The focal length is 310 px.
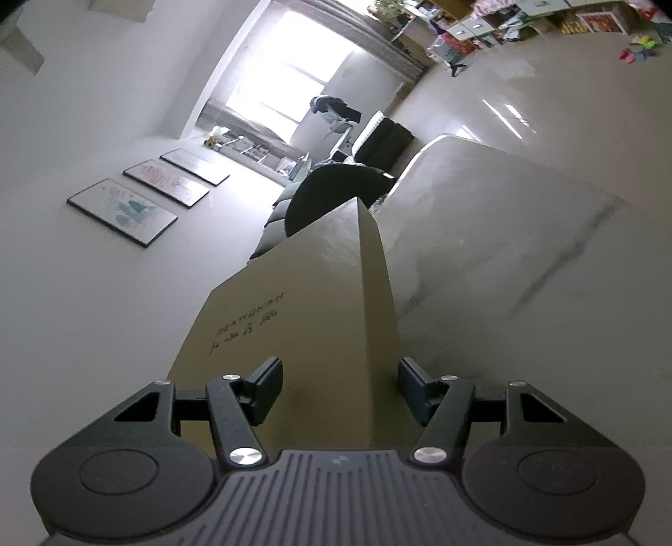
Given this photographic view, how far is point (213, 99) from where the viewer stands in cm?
373.4

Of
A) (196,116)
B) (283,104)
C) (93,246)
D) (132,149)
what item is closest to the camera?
(93,246)

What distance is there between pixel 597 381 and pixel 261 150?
456.8cm

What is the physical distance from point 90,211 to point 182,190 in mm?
924

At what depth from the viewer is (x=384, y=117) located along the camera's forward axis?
8.554 feet

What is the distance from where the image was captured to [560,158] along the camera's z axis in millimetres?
1069

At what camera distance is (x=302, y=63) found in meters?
3.60

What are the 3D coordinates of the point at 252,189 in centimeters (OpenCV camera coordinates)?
(-94.2, -108.8, 314.4)

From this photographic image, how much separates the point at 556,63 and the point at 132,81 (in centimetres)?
336.5

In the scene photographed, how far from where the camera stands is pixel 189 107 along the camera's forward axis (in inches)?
115.78

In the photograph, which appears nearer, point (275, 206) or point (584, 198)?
point (584, 198)

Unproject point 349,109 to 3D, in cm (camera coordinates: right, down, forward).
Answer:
(11.6, -238.5, 364.5)

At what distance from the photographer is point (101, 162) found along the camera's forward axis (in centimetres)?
185.9

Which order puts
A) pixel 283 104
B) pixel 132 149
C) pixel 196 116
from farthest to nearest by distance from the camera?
1. pixel 283 104
2. pixel 196 116
3. pixel 132 149

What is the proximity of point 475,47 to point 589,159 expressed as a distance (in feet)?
7.79

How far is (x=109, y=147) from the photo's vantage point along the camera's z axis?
209.5 cm

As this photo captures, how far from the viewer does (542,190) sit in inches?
8.58

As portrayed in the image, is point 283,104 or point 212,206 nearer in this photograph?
point 212,206

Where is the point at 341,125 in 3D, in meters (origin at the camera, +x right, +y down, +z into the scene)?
(0.016, -2.201, 3.777)

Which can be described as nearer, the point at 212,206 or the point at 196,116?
the point at 212,206

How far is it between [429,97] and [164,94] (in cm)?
297.6

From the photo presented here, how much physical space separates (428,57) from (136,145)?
3.76 m

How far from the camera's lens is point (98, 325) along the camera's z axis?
106.6 centimetres
